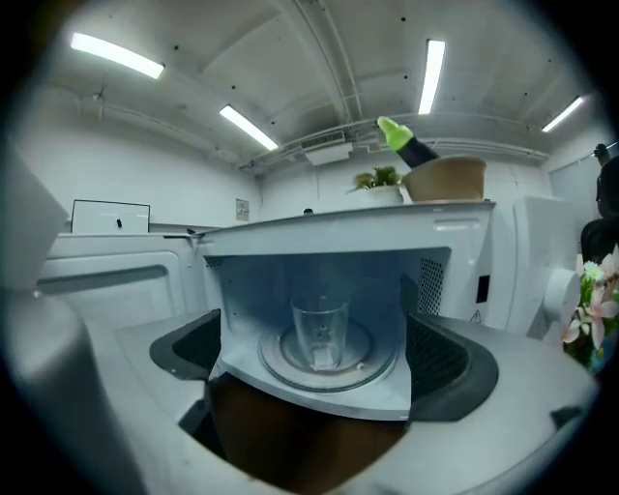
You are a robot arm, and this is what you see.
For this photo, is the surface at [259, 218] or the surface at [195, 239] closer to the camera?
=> The surface at [195, 239].
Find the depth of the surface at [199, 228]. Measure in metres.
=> 2.63 metres.
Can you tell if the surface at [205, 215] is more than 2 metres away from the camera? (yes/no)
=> Yes.
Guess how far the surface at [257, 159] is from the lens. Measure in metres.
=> 3.16 metres.
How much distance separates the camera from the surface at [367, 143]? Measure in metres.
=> 2.45 metres.
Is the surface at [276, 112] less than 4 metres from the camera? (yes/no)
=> Yes.
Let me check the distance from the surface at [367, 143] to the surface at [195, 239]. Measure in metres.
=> 3.30 metres.
